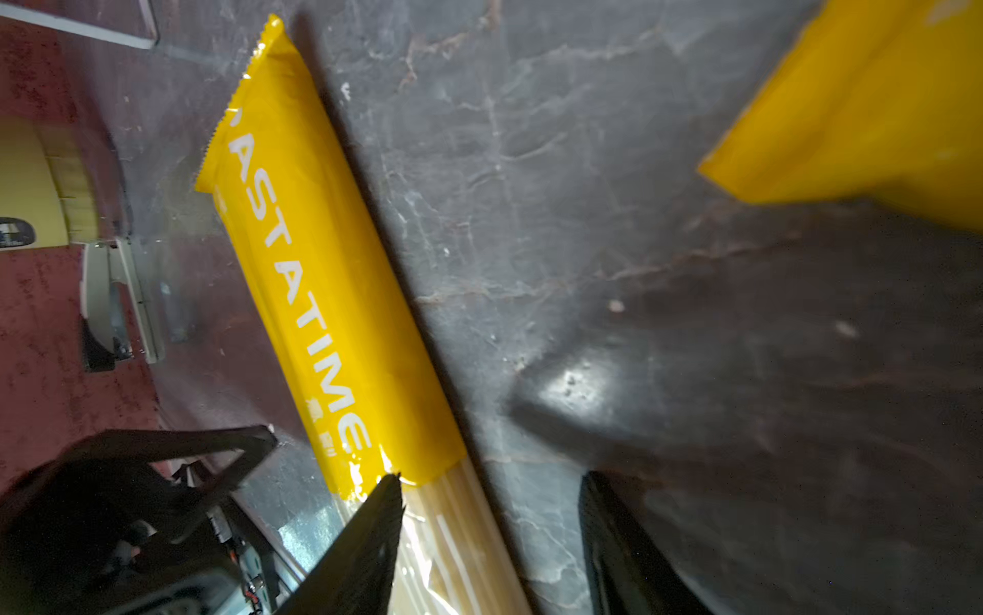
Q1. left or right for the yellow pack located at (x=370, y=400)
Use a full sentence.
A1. For alignment with the yellow pack located at (x=370, y=400), the direction of travel is left.

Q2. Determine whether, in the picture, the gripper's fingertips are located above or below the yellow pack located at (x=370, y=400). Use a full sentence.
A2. The gripper's fingertips appear below the yellow pack located at (x=370, y=400) in the picture.

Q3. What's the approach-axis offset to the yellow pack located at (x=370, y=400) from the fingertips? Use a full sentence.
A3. The fingertips would come level with the yellow pack located at (x=370, y=400) after a forward move of 24 millimeters.

